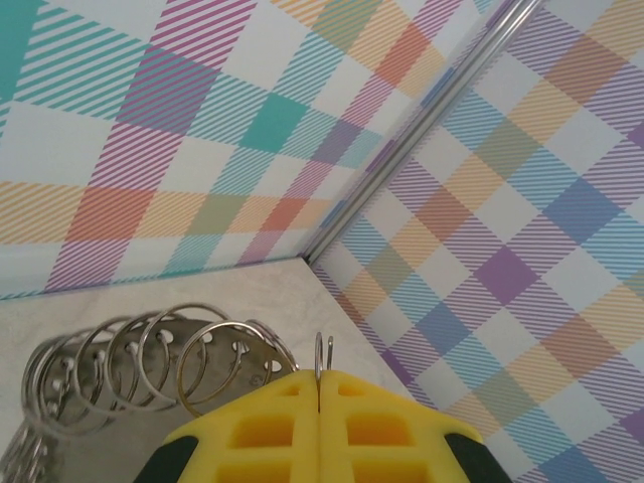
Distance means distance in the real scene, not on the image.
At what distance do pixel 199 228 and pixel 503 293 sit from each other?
0.593 meters

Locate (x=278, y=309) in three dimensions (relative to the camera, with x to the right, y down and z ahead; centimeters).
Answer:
(-7.3, 12.8, 76.0)

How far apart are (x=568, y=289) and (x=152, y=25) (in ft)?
2.522

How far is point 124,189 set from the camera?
0.475 metres

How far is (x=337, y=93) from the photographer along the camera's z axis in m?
0.601

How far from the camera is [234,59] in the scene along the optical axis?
1.436 feet

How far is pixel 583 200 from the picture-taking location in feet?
2.301

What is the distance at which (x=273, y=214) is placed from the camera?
2.482 feet

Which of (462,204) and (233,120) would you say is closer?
(233,120)

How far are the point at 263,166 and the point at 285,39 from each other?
205 mm

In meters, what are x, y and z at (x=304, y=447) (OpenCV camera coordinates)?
(-0.002, 0.032, 0.061)

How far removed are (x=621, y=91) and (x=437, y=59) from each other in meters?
0.310

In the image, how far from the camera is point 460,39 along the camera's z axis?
70.1cm

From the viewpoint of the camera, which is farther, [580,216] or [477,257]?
[477,257]

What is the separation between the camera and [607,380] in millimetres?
697

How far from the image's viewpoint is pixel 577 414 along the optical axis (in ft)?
2.377

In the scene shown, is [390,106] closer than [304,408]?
No
